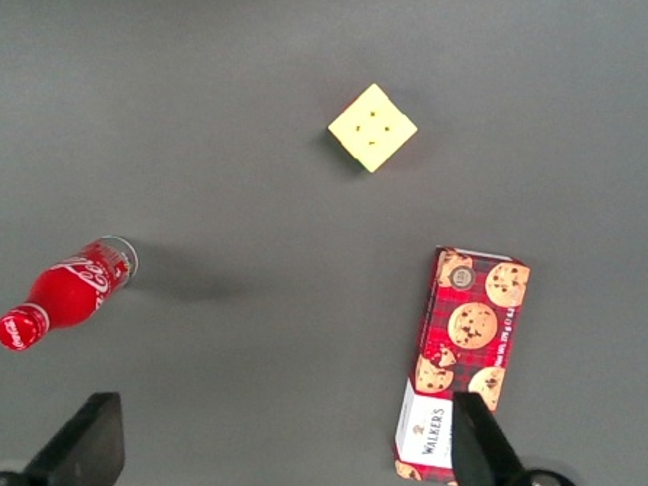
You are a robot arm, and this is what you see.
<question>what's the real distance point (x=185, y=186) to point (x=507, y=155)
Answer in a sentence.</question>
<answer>The distance from point (x=185, y=186) to point (x=507, y=155) is 322 mm.</answer>
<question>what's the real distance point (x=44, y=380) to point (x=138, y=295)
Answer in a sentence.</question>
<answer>The distance from point (x=44, y=380) to point (x=138, y=295) is 139 mm.</answer>
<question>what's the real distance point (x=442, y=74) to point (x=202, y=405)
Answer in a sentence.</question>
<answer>The distance from point (x=442, y=74) to point (x=202, y=405) is 420 mm.</answer>
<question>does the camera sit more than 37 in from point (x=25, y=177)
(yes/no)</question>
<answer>no</answer>
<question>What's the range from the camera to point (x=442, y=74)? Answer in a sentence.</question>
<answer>The range from the camera to point (x=442, y=74) is 537 mm.</answer>
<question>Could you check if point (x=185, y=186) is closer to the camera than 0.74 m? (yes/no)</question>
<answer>yes</answer>
